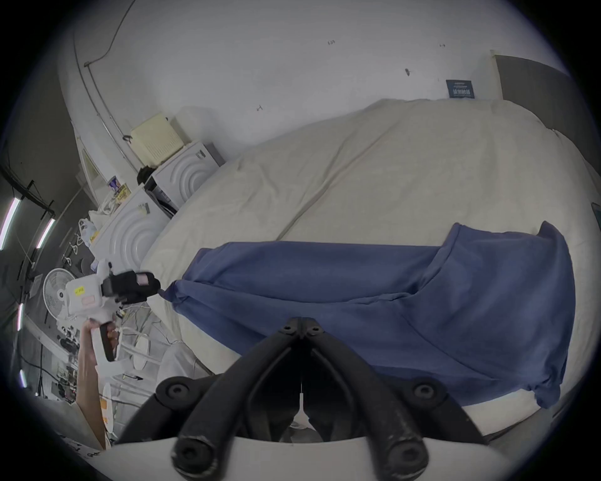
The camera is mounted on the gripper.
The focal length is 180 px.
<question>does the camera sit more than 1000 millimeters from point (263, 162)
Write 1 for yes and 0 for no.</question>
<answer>0</answer>
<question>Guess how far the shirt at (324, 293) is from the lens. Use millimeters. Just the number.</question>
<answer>187</answer>
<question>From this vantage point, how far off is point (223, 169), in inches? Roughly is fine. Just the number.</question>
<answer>42</answer>
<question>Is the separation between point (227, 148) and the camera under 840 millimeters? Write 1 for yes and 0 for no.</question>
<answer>0</answer>
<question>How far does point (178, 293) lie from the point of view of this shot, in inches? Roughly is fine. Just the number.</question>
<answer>11</answer>
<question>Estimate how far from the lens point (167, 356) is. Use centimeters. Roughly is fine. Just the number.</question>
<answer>26</answer>
